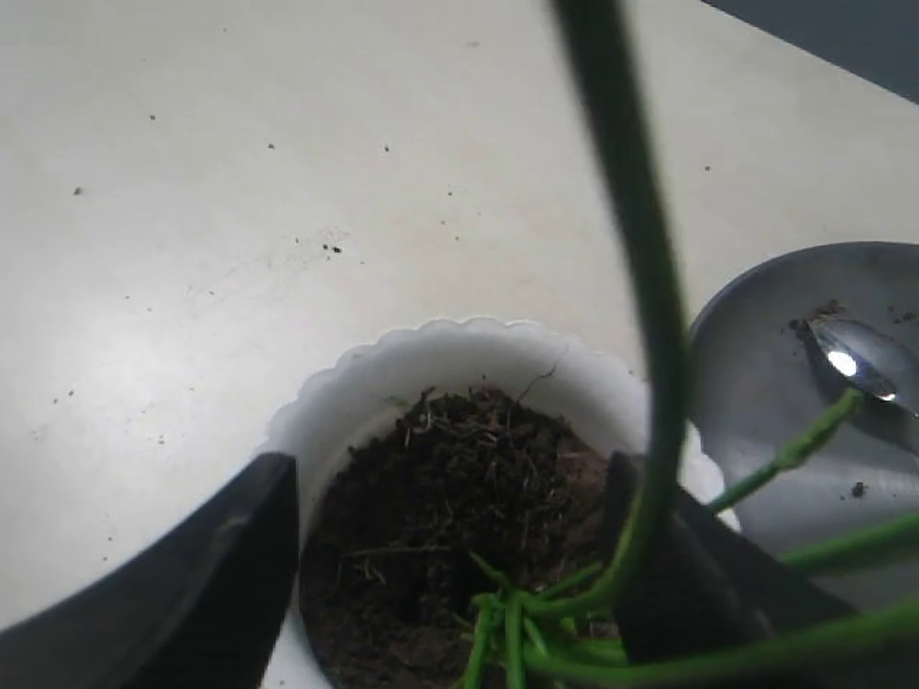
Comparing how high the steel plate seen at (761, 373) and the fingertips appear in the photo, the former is higher.
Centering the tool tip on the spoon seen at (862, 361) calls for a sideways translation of 16.6 cm right.
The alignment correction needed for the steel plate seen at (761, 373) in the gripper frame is 12.6 cm right and 5.2 cm down.
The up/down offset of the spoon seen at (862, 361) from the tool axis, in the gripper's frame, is 4.7 cm down.
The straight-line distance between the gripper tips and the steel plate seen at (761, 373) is 21.1 cm.
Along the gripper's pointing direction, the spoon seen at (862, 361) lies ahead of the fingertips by 16.2 cm.
